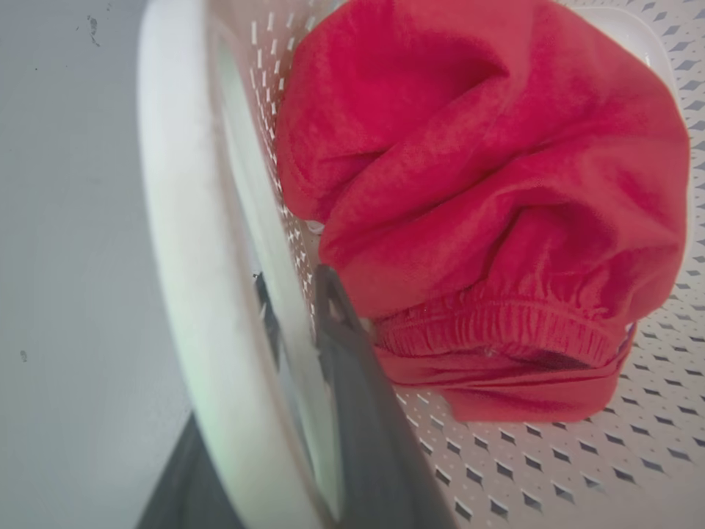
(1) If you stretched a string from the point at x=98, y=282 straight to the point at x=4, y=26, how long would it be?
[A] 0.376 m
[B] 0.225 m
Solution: A
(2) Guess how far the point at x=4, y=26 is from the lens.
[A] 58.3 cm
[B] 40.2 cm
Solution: B
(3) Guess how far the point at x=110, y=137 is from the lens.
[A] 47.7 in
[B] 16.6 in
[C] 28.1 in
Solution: B
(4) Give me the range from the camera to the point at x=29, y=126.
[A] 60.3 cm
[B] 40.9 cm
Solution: B
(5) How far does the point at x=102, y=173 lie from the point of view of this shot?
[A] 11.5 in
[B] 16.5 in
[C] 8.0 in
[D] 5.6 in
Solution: B
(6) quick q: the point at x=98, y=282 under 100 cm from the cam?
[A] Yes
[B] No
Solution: A
